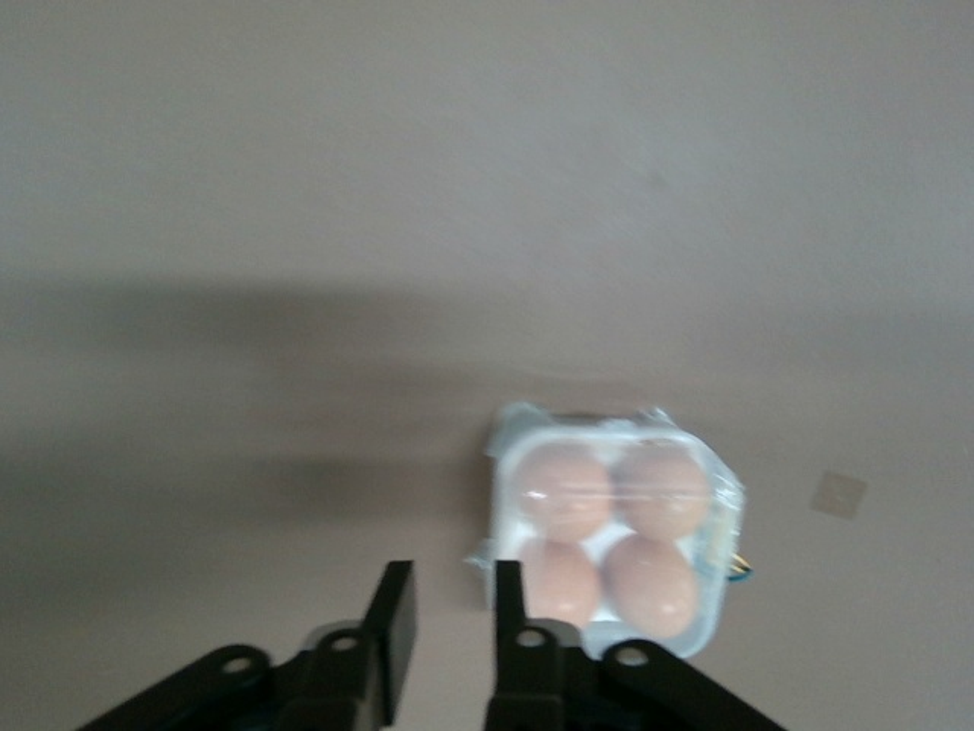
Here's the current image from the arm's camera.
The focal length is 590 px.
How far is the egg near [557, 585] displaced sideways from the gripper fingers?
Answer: 0.038 m to the right
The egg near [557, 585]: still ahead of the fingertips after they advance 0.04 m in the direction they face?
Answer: yes
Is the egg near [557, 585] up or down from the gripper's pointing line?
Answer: down
